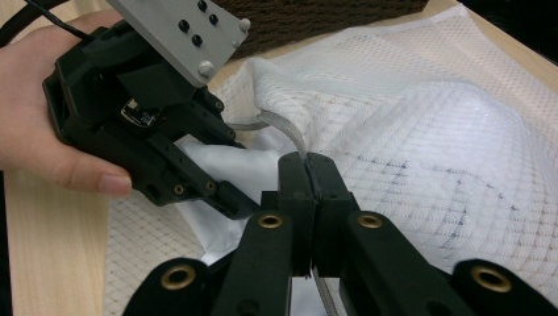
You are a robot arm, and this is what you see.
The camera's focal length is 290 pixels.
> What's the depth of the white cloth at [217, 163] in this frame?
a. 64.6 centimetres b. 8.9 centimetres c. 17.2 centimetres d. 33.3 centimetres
c.
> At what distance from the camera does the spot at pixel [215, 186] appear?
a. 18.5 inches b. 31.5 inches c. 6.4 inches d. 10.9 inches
c.
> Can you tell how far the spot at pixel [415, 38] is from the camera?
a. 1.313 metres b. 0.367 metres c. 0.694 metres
b.
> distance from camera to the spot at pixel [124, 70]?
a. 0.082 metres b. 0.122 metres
b.
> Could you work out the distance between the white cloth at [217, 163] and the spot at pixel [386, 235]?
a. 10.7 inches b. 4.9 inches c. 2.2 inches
b.
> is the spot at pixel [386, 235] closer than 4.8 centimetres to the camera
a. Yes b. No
b.
